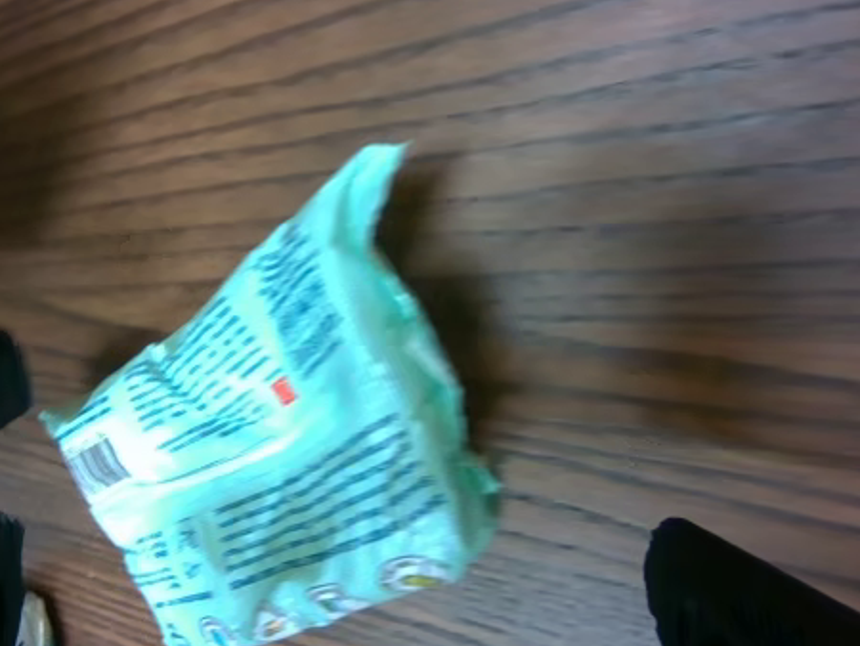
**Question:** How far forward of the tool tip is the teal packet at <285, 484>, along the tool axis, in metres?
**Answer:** 0.026

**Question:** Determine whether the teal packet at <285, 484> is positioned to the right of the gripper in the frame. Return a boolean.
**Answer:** false

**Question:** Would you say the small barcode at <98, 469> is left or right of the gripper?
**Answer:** left

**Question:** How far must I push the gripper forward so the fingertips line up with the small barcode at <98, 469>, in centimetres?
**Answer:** 4.6

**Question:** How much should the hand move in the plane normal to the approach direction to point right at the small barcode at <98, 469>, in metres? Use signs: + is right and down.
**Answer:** (-0.060, 0.022)

